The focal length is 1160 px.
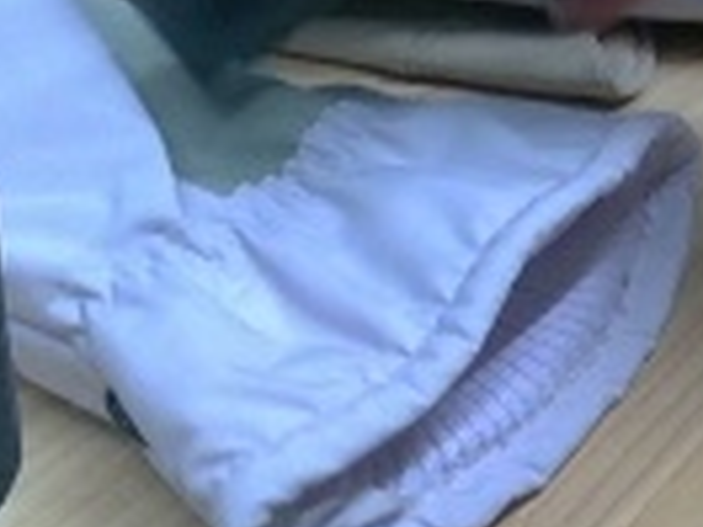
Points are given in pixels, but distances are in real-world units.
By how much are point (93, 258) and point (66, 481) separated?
3.6 centimetres

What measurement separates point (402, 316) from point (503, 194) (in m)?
0.029

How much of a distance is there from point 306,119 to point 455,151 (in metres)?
0.035

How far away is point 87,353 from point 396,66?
14.6cm

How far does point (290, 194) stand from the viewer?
0.644ft

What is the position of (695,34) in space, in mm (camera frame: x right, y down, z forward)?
(99, -66, 322)

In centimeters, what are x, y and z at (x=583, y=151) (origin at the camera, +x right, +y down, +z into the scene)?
(4.0, -1.9, 19.5)

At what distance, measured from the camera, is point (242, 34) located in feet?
0.673

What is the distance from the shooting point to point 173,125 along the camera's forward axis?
0.220 m

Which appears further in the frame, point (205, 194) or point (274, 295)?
point (205, 194)

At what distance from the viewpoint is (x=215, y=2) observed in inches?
8.05

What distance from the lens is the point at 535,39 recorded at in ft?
0.948

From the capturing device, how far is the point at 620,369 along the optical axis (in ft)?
0.647

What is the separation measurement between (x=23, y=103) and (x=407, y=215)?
7.7 cm

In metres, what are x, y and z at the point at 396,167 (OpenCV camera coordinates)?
(0.008, -0.016, 0.194)

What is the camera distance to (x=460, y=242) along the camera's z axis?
177 millimetres

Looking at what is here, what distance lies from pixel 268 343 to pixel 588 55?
0.488ft

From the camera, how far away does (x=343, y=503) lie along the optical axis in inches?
6.22

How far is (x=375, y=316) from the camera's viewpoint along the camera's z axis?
170mm
